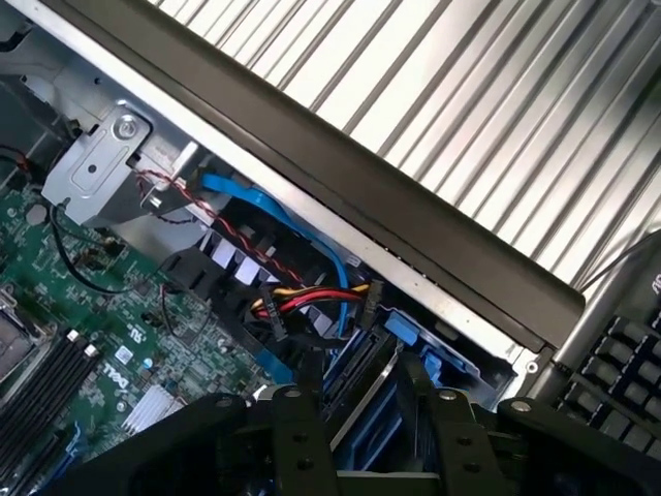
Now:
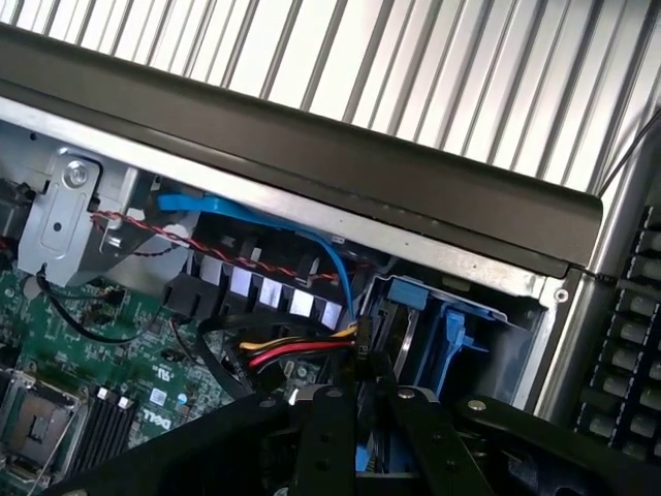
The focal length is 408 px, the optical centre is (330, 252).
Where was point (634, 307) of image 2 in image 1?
[581, 400]
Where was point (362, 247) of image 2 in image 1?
[375, 275]
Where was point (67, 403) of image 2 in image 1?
[33, 335]
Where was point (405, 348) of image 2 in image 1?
[384, 374]
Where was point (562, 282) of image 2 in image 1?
[535, 356]
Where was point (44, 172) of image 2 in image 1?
[97, 116]
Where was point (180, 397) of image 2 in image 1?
[145, 361]
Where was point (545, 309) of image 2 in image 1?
[515, 375]
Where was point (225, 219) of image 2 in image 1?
[253, 211]
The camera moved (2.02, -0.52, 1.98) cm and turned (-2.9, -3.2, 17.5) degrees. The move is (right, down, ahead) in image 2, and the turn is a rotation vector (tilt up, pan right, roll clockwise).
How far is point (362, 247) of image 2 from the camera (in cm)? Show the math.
Same point in image 1: (375, 275)
Lens distortion: small
Corrected for the turn = (375, 275) rotated by (2.9, 3.2, -17.5) degrees = (400, 237)
Parallax in x = 400 - 362 = 38 px
Pixels from centre = 400 - 330 = 70 px
Depth = (focal length × move right - pixels from centre × move ahead) / parallax = (408 × 2.02 - 70 × 1.98) / 38 = (824.16 - 138.6) / 38 = 685.56 / 38 = 18.0 cm
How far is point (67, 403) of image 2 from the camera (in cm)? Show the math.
Same point in image 1: (33, 335)
Lens distortion: small
Corrected for the turn = (33, 335) rotated by (2.9, 3.2, -17.5) degrees = (103, 389)
Parallax in x = 103 - 67 = 36 px
Pixels from centre = 103 - 330 = -227 px
Depth = (focal length × move right - pixels from centre × move ahead) / parallax = (408 × 2.02 - (-227) × 1.98) / 36 = (824.16 - (-449.46)) / 36 = 1273.62 / 36 = 35.4 cm
